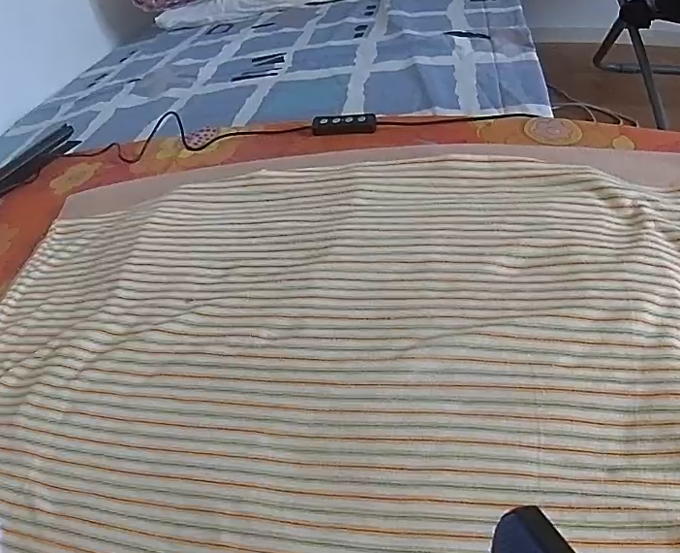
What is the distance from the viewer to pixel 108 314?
0.420 meters

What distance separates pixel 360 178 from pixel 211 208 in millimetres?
132

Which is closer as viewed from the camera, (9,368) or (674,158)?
(9,368)

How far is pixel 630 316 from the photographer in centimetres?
34.2

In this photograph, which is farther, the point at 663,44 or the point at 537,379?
the point at 663,44

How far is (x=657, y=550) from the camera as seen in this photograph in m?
0.231

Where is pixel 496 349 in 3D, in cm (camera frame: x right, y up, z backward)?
(9.3, -4.1, -34.0)

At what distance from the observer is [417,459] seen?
294 mm

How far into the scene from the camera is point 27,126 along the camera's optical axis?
102.4cm

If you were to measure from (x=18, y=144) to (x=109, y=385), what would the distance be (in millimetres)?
783

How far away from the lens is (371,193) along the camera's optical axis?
0.481 m

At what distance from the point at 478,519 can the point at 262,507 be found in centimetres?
10.8

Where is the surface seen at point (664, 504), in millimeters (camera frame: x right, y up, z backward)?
(166, -106, -248)

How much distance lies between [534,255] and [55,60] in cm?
122.1

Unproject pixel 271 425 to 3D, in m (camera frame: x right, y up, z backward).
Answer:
(-0.037, -0.083, -0.325)

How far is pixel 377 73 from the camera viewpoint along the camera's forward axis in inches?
32.44

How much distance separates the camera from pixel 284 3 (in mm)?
1279

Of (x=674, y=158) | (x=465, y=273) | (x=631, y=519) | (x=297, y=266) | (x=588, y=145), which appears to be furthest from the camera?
(x=588, y=145)

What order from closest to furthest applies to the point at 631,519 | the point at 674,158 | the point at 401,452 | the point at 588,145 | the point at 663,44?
1. the point at 631,519
2. the point at 401,452
3. the point at 674,158
4. the point at 588,145
5. the point at 663,44

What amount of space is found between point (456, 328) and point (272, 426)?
0.125 meters

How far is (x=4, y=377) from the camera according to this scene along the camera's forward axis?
387mm

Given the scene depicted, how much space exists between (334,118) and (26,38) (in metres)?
0.896

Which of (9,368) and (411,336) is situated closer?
(411,336)
